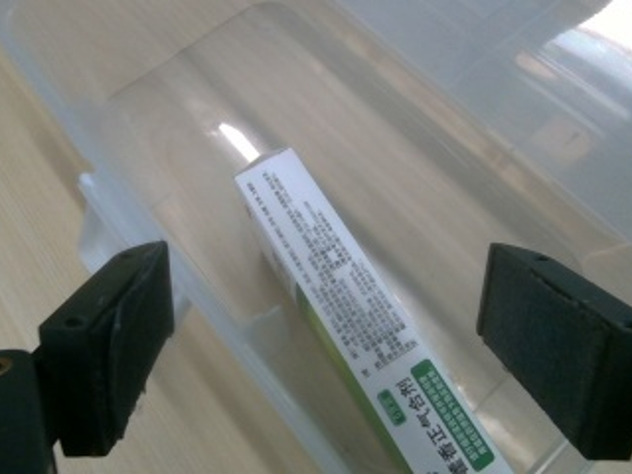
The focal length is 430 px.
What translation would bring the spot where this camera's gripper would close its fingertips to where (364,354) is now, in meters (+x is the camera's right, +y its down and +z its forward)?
(0.015, 0.031, 0.034)

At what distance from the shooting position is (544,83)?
0.299 metres

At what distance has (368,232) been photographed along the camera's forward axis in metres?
0.263

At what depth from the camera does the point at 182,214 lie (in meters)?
0.261

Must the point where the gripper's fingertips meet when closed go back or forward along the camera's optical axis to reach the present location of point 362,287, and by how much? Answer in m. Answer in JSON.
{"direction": "forward", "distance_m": 0.042}

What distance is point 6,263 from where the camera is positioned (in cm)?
25.1

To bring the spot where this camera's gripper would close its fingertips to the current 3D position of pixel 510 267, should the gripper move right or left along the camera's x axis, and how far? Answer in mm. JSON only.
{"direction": "right", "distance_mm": 40}

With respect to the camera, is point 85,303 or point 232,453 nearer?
point 85,303

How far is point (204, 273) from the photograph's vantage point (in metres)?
0.248

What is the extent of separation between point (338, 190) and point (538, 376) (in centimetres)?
19.5

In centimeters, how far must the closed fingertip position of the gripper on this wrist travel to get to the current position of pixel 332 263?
4.4

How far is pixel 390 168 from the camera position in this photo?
0.907 feet

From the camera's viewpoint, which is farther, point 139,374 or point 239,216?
point 239,216

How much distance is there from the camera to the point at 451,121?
0.288 metres

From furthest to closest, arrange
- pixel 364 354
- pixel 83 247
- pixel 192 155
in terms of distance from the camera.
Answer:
1. pixel 192 155
2. pixel 83 247
3. pixel 364 354

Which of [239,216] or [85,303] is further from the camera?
[239,216]

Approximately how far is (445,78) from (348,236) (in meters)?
0.190

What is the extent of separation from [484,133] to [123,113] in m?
0.243

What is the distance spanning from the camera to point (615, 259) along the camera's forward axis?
26.2 centimetres

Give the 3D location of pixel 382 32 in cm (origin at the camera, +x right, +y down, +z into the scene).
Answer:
(4.7, -14.6, 31.0)

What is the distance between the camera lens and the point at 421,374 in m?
0.145

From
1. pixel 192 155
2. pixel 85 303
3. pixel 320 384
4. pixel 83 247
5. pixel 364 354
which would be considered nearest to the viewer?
pixel 85 303

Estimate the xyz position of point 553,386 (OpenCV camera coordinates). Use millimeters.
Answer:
(44, 27, 82)

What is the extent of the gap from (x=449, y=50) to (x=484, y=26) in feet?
0.110

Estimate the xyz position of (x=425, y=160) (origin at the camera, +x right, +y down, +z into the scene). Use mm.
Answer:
(69, -48, 279)

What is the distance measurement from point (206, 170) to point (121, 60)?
0.383 ft

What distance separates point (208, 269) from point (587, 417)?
20.7 centimetres
